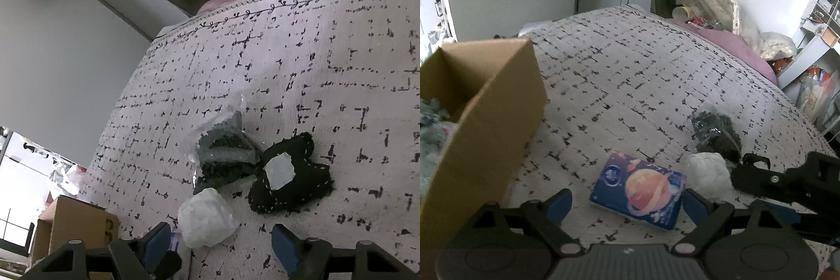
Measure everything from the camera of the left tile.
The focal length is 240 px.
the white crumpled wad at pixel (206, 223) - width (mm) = 44
